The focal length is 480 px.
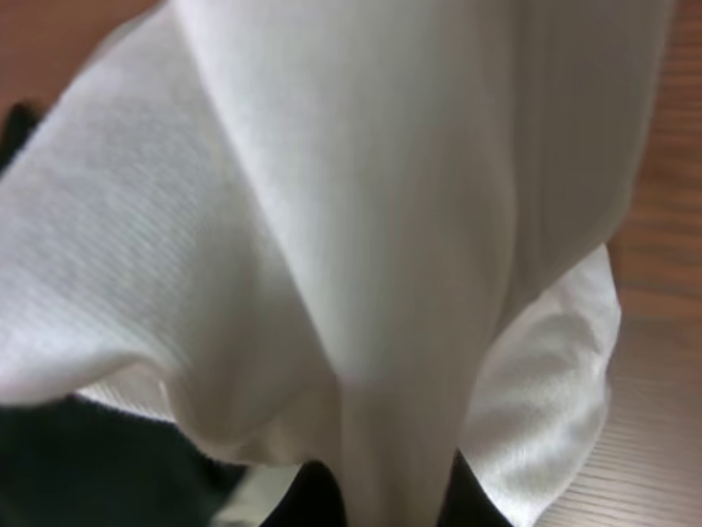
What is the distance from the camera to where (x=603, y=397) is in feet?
0.715

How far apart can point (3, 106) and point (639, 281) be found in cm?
41.3

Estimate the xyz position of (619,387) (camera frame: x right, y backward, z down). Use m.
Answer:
(0.130, -0.219, 0.060)

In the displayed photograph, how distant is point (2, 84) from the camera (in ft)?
1.123

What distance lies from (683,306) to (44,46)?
407 mm

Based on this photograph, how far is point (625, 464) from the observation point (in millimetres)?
221

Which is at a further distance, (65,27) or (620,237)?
(65,27)

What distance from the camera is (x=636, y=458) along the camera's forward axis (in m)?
0.219

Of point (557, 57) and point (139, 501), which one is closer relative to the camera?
point (557, 57)

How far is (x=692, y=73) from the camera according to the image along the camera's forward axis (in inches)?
7.72

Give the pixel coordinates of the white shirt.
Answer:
[353,220]

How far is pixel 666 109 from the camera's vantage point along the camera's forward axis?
201mm

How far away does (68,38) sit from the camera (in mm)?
317

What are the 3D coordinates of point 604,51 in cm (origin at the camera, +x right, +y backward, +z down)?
(11.6, -20.8, -9.7)

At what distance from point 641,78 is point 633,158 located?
3.6 cm

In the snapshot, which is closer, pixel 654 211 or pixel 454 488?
pixel 454 488

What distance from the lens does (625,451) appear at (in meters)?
0.220

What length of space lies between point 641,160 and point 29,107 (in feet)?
1.228
